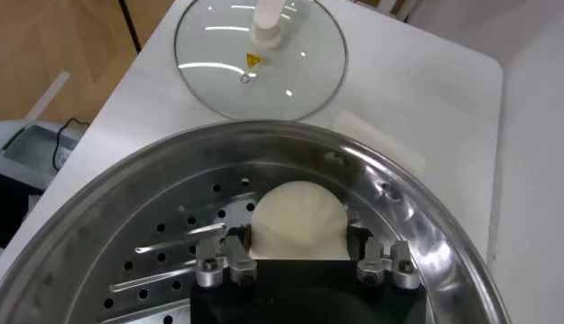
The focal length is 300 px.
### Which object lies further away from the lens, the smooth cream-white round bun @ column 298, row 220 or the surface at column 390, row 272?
the smooth cream-white round bun @ column 298, row 220

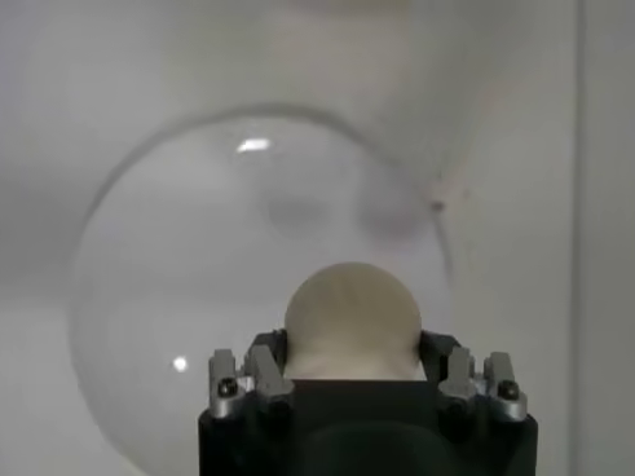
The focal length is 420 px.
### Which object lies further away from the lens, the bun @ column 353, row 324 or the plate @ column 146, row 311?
the plate

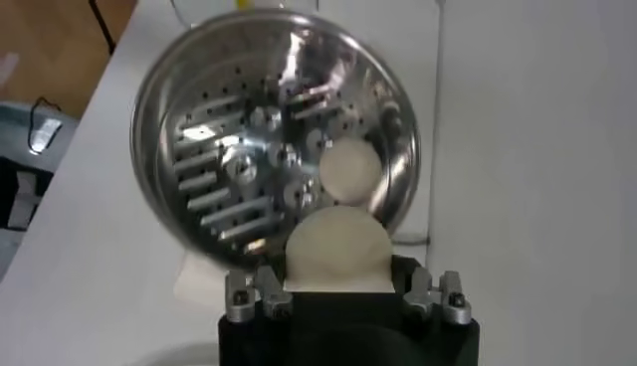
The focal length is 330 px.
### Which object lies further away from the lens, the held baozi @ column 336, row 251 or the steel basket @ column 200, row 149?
the steel basket

